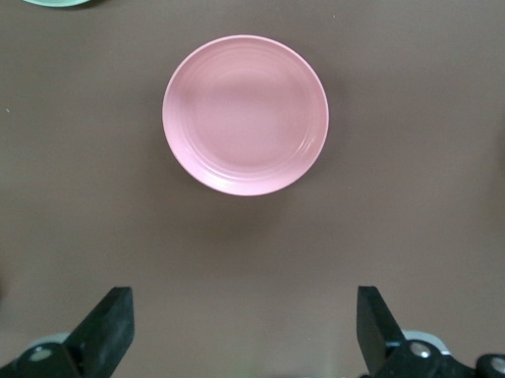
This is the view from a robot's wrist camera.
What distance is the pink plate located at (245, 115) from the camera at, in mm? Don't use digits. four hundred seventy-five millimetres
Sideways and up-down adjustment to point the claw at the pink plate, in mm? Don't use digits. twenty-two millimetres to the left, eighty millimetres up
